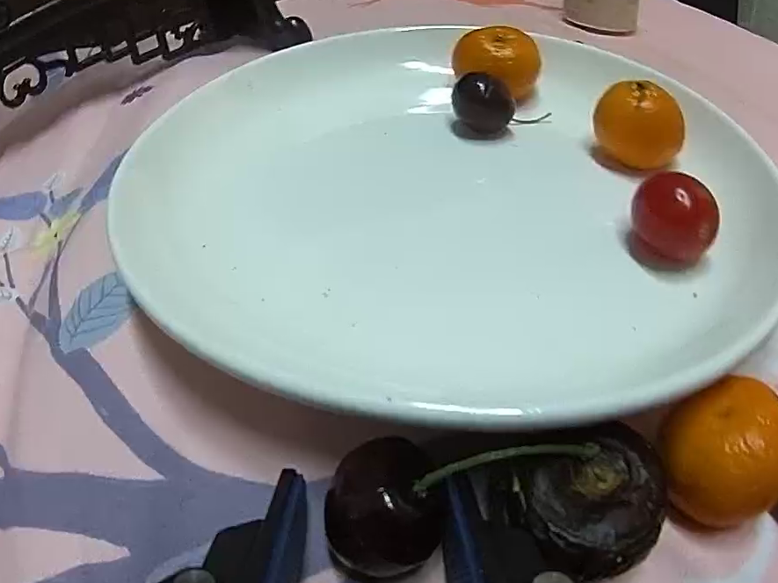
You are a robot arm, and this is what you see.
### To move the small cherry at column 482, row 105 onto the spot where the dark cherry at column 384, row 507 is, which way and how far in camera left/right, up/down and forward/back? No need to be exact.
Left by 46 millimeters / down by 137 millimeters / back by 108 millimeters.

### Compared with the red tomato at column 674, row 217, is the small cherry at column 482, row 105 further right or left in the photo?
Left.

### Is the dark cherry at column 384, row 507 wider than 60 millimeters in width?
No.

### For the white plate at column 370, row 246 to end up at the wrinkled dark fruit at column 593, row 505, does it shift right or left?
Right.

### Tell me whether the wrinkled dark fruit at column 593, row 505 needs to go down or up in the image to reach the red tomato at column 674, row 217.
Up.

